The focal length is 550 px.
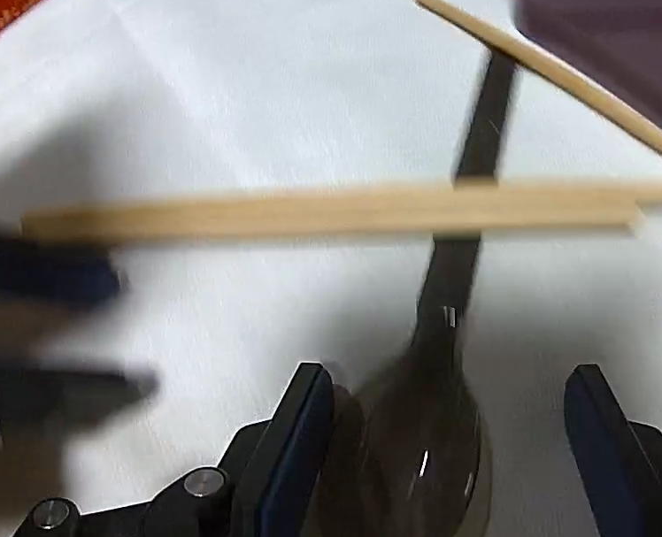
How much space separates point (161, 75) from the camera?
192 millimetres

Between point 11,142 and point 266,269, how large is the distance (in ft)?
0.443

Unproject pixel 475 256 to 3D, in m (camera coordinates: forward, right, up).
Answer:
(0.138, 0.037, 0.003)

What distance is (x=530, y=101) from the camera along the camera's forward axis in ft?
0.518

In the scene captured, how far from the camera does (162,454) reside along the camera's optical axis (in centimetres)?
12.9

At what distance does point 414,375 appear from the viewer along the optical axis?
0.127 m

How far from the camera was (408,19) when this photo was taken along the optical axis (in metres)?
0.183

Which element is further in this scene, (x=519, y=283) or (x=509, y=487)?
(x=519, y=283)

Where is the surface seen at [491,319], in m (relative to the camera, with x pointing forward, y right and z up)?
(0.130, 0.039, -0.013)

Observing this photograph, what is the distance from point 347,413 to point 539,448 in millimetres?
45

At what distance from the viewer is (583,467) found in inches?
3.70

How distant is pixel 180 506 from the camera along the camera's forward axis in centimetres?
7.7

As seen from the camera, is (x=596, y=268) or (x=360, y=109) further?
(x=360, y=109)

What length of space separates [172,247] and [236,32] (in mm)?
93

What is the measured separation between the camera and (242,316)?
142 mm

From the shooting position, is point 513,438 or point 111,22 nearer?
point 513,438

